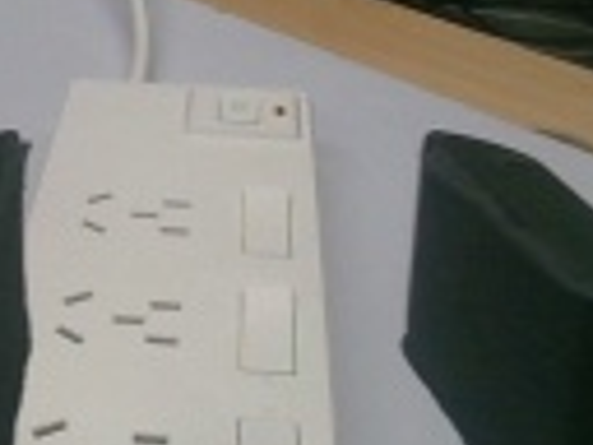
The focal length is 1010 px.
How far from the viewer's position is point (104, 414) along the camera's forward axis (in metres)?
0.236

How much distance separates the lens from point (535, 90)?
1.475ft

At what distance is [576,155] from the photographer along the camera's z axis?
38.4cm

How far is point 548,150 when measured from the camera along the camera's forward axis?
38.6 centimetres

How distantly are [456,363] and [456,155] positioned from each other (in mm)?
19

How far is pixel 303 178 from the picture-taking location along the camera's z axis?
317 millimetres

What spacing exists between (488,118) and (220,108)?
0.116 metres

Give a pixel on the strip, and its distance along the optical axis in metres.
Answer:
[173, 377], 0.248 metres

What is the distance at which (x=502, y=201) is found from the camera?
3.52 inches

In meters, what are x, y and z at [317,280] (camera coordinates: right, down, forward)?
(0.004, 0.015, 0.282)

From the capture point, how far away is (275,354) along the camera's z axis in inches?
10.17

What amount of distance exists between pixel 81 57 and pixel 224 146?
4.54 inches

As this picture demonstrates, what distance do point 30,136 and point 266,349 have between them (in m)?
0.150

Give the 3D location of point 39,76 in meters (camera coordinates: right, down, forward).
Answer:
(-0.104, -0.059, 0.396)

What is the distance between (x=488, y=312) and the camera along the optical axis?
0.089 meters
